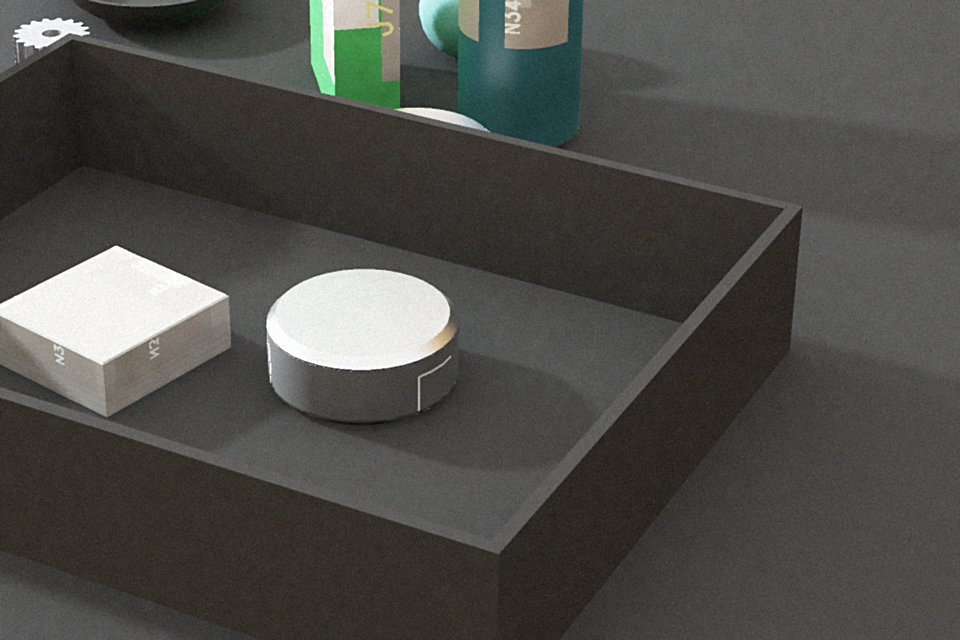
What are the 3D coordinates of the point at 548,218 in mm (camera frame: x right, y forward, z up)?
(32, 1130, 48)

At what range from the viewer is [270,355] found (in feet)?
3.453

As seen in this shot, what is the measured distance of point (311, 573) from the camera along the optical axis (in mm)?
886

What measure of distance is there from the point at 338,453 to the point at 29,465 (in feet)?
0.479

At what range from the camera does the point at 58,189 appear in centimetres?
123.1

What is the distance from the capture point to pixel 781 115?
4.346ft

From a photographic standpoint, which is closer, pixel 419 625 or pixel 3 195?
pixel 419 625

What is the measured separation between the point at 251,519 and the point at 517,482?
0.505 ft

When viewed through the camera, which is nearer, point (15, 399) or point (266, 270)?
point (15, 399)

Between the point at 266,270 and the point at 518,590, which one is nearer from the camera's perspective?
the point at 518,590

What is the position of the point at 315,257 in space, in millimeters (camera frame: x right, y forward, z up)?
(-81, 1171, 31)

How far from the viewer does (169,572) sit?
3.027 feet

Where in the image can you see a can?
(363, 347)

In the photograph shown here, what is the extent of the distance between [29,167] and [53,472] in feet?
1.055

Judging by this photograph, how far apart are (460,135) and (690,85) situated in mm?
264

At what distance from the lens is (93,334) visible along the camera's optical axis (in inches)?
41.33

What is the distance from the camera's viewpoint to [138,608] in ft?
3.056

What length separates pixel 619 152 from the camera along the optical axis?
4.207 feet
